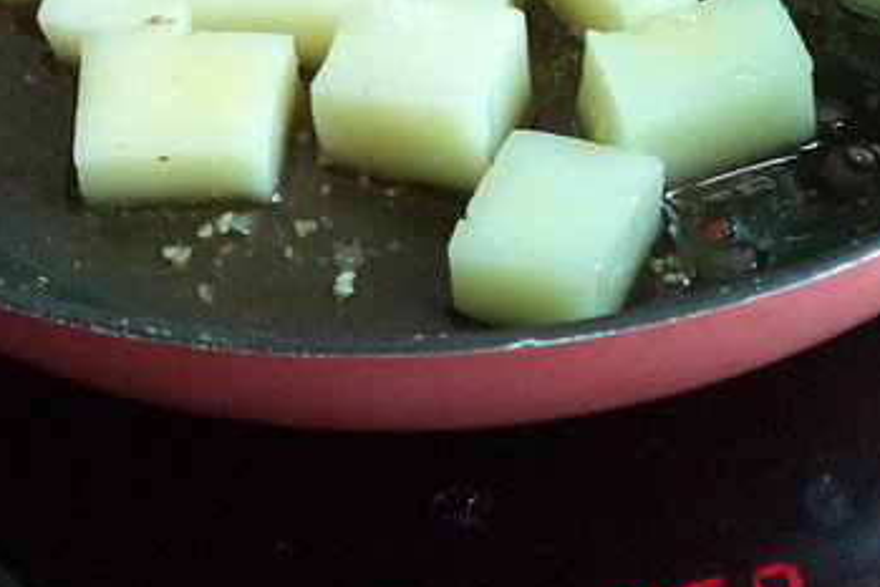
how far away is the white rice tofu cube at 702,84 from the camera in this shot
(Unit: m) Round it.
0.33 metres.
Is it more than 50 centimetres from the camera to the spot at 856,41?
No
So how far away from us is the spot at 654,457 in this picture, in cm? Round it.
The camera is 31 centimetres from the spot at 654,457.
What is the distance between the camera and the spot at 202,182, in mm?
Around 341 millimetres.
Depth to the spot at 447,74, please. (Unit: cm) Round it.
About 34 centimetres.
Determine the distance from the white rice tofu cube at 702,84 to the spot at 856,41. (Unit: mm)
My estimate is 41 millimetres.
